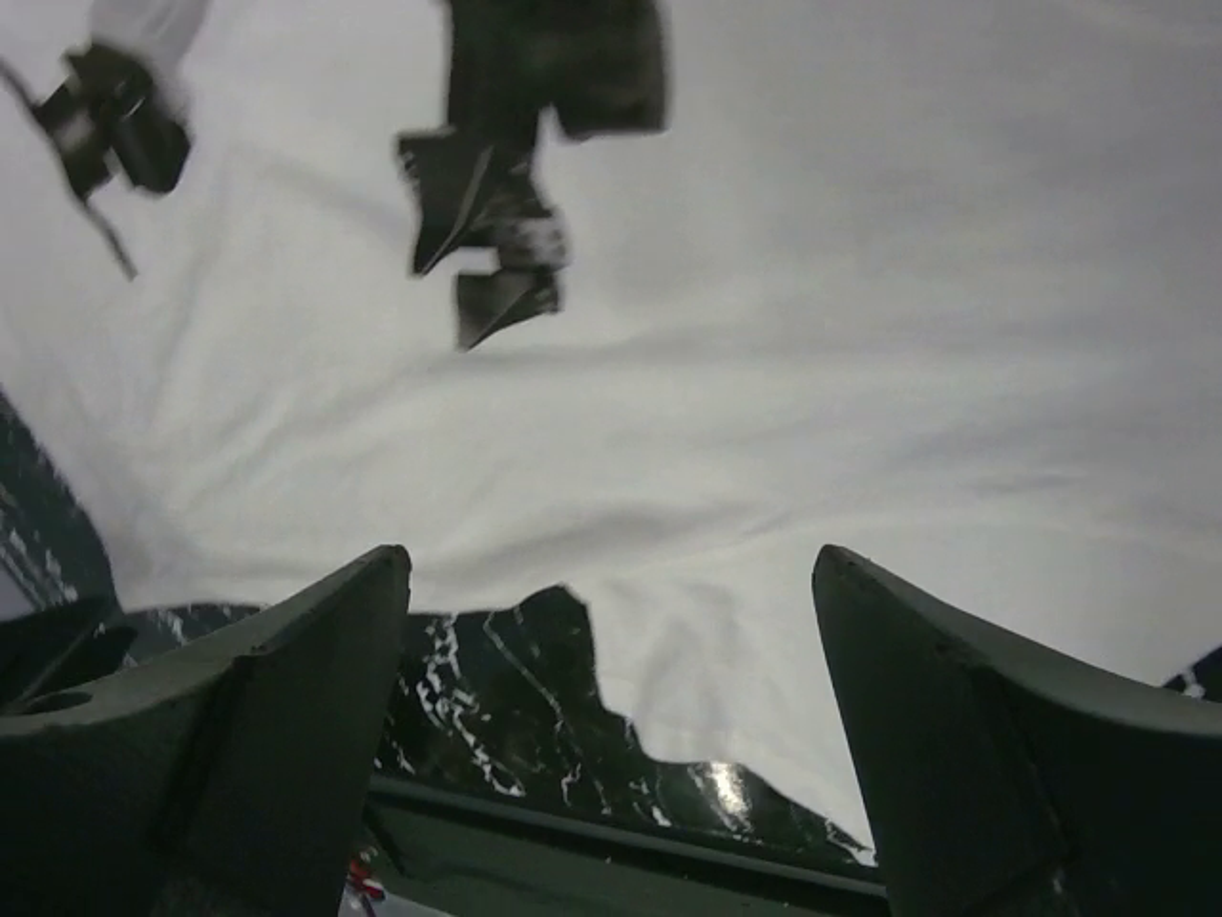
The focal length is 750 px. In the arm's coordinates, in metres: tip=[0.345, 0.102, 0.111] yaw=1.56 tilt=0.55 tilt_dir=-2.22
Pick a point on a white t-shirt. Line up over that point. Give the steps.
White t-shirt: pixel (892, 314)
Where the gripper would land: (766, 364)
Error right in the image ≈ 0.034 m
Error up in the image ≈ 0.022 m
Image right, in the arm's axes = (cos(yaw), sin(yaw)) = (cos(1.56), sin(1.56)) = (0.011, 1.000)
Image up, in the arm's axes = (-sin(yaw), cos(yaw)) = (-1.000, 0.011)
Move = error right × image right + error up × image up = 0.034 × (0.011, 1.000) + 0.022 × (-1.000, 0.011) = (-0.022, 0.034) m
New position = tip + move = (0.345, 0.102) + (-0.022, 0.034) = (0.323, 0.136) m
Length of the move = √((-0.022)² + 0.034²) = 0.040 m
Already lined up (within 0.02 m)? 0.040 ≥ 0.02, so no
